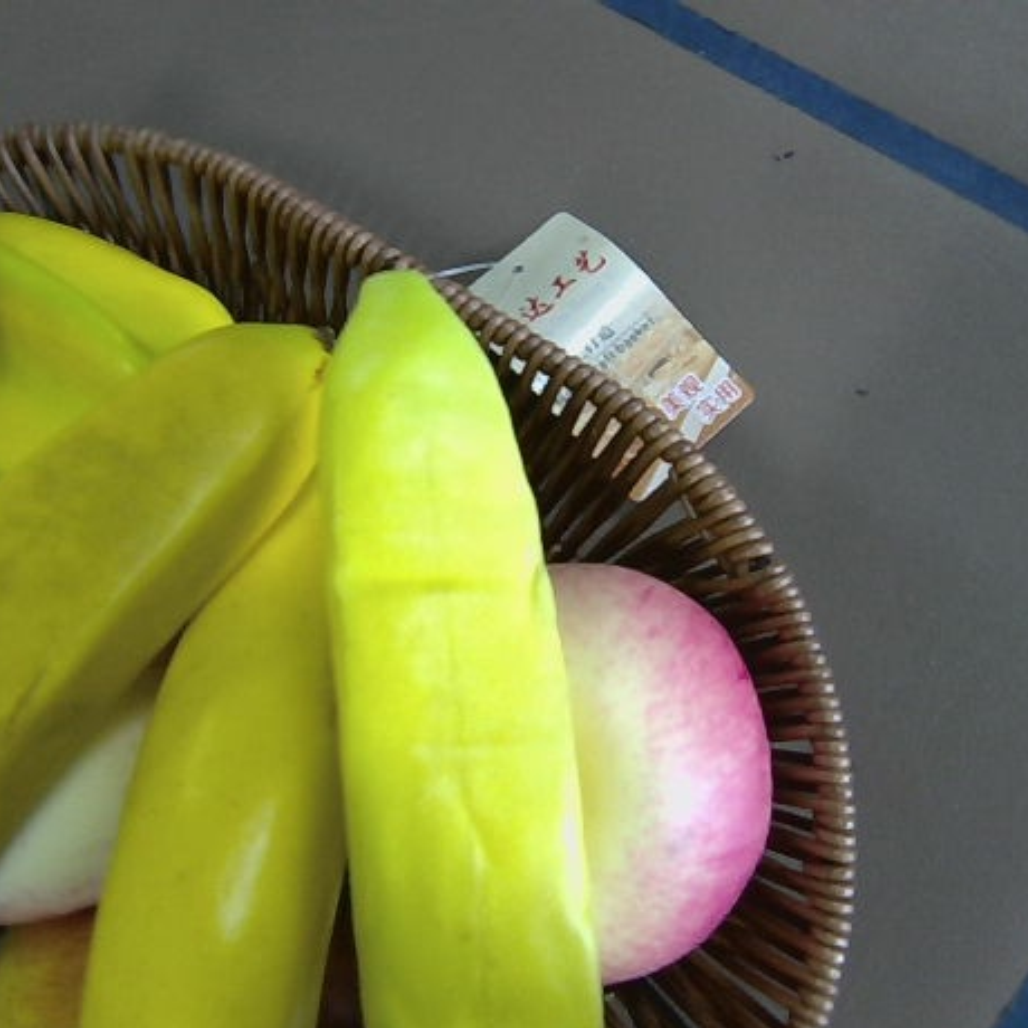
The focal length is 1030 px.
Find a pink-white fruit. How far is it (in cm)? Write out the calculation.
Pixel: (673, 749)
Endpoints: (649, 577), (696, 945)
Size in the image = √((696 - 649)² + (945 - 577)²) = 371 px
Real size ≈ 6.9 cm
Distance = focal length · real size / size in the image = 1030 · 6.9 / 371 = 19.2 cm
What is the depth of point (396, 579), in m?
0.15
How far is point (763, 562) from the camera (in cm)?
21.3
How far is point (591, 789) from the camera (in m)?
0.17
